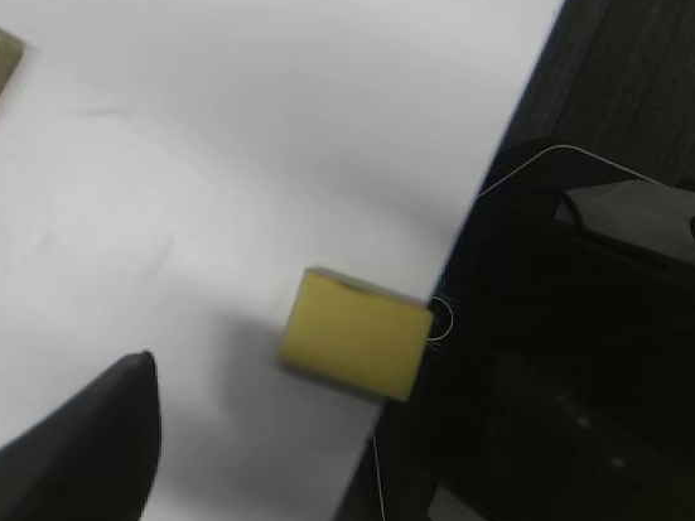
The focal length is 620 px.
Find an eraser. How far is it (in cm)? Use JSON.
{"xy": [357, 334], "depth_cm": 14.1}
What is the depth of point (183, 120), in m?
0.153
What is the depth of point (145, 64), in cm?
15.3
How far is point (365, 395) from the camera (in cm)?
15.3
